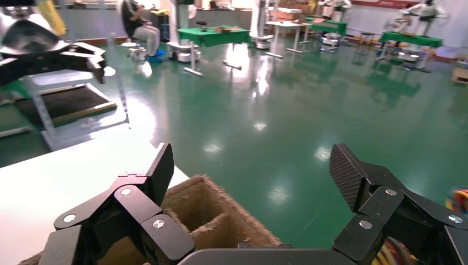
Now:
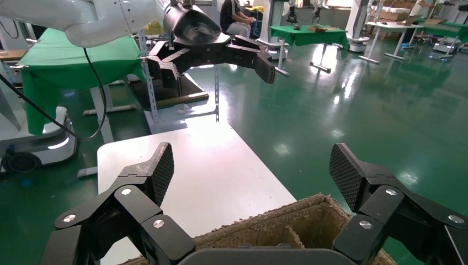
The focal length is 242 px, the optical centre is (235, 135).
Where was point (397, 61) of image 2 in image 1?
[297, 55]
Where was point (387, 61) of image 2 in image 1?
[289, 55]
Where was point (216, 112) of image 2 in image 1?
[126, 121]
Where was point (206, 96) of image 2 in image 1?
[114, 106]
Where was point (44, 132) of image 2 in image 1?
out of view
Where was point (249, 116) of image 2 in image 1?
[167, 121]
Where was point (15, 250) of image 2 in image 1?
out of view
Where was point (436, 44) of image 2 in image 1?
[325, 39]
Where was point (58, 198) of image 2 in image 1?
out of view
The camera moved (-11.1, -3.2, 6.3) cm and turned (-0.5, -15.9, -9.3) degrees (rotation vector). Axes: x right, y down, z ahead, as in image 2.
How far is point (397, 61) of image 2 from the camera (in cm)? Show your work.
Same point in image 1: (297, 55)
Lens distortion: small
Without the rotation = (297, 55) rotated by (0.5, 15.9, 9.3) degrees = (391, 61)
Shift in x = 391 − 397 = -6 px, too small to triangulate
Depth ≈ 483.5 cm
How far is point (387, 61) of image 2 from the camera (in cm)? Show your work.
Same point in image 1: (289, 55)
Lens distortion: small
Without the rotation = (289, 55) rotated by (0.5, 15.9, 9.3) degrees = (381, 60)
Shift in x = 381 − 387 = -6 px, too small to triangulate
Depth ≈ 481.3 cm
